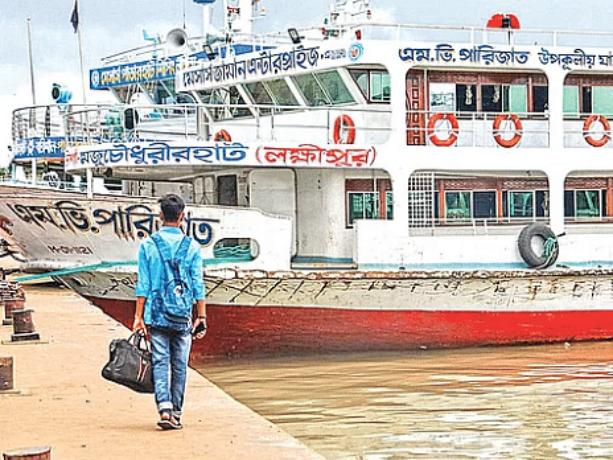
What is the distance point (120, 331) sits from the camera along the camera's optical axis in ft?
45.5

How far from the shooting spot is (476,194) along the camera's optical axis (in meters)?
18.3

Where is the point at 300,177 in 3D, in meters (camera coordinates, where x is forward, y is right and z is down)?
(17.63, -0.09, -0.78)

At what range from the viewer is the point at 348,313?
16415 millimetres

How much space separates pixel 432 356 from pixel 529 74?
489 cm

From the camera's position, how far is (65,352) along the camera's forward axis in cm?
1201

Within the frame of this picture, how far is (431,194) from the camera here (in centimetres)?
1802

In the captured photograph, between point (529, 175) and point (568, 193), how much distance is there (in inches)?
35.5

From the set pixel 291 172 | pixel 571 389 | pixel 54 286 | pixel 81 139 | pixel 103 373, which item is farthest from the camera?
pixel 81 139

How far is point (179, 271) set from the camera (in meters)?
7.87

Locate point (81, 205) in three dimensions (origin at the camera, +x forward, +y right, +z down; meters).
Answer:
(16.31, -3.15, -0.34)

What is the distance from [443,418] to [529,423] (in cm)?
88

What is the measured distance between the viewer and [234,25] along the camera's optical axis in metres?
23.2

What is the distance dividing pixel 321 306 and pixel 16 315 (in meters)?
4.67

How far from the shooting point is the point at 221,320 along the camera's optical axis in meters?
16.0

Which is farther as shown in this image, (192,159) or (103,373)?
(192,159)

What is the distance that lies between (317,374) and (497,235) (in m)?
4.20

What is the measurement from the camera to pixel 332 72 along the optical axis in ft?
57.7

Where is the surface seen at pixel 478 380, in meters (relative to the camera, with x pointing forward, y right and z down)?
(14.92, 2.18, 1.90)

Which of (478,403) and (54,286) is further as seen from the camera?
(54,286)

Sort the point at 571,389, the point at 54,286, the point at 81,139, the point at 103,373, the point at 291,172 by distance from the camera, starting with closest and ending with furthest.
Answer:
the point at 103,373 < the point at 571,389 < the point at 291,172 < the point at 54,286 < the point at 81,139

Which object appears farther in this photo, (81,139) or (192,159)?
(81,139)

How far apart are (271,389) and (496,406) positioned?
110 inches
